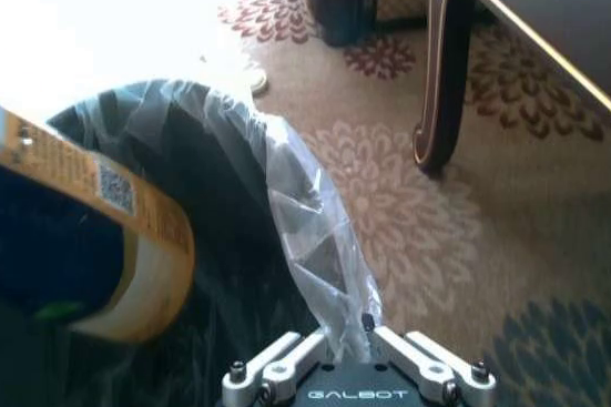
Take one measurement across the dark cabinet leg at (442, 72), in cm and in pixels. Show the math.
Physical size ~ 6.6 cm
Edges: (427, 70), (465, 75)
Apparent size = sqrt((465 - 427)**2 + (75 - 70)**2) = 38 px
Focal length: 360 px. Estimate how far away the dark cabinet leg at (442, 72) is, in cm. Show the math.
Depth = focal length * physical size / apparent size = 360 * 6.6 / 38 = 62.5 cm
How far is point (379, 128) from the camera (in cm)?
84.6
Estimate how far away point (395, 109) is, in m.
0.891
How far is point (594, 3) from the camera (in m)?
0.325
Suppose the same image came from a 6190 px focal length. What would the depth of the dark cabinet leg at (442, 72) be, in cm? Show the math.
Depth = focal length * physical size / apparent size = 6190 * 6.6 / 38 = 1075.1 cm
